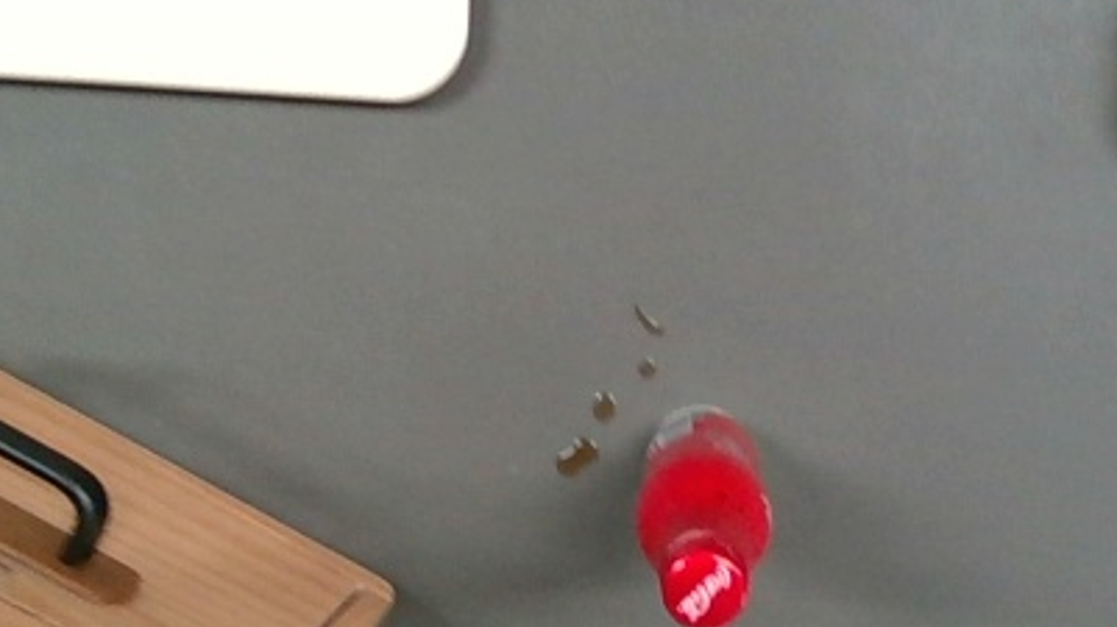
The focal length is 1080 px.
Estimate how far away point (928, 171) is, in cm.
49.4
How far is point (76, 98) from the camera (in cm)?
49.3
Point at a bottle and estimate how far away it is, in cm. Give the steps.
Position in the image: (706, 502)
Edge pixels: (636, 518), (770, 518)
Size in pixels = 770 − 636 = 134 px
True size ≈ 4.9 cm
Depth = focal length × true size ÷ size in pixels = 1080 × 4.9 ÷ 134 = 39.5 cm
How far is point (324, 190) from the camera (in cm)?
49.9
